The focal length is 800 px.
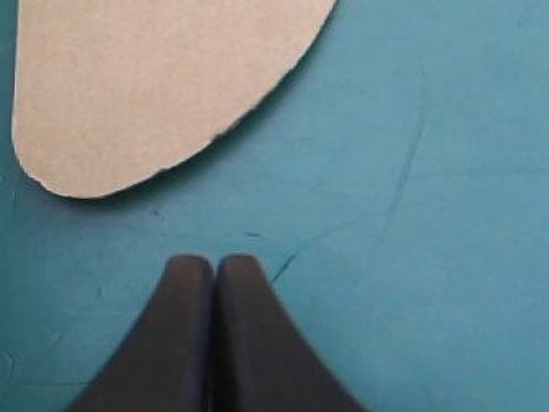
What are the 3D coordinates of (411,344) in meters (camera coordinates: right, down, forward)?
(0.032, 0.032, 0.202)

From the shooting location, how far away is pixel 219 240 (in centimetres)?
20.2

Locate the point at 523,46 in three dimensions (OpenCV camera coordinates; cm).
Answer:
(6.4, -4.2, 21.2)

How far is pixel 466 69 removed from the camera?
0.211 metres

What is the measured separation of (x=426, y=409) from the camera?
0.200 m

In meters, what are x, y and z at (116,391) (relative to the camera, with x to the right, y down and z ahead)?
(-0.016, 0.019, 0.083)

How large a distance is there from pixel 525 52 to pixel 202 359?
0.492 feet

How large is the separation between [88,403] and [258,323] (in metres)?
0.025

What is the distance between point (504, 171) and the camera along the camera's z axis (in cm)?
20.7

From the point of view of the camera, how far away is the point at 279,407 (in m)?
0.082

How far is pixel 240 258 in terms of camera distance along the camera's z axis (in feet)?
0.392

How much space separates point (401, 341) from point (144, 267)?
0.064 meters

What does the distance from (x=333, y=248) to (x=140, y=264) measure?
4.8cm

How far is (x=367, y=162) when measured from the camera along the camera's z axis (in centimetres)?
20.9

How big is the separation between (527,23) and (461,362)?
0.288 ft

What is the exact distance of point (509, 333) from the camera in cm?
20.1

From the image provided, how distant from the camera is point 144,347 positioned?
9.2 centimetres

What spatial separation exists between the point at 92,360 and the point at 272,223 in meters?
0.055
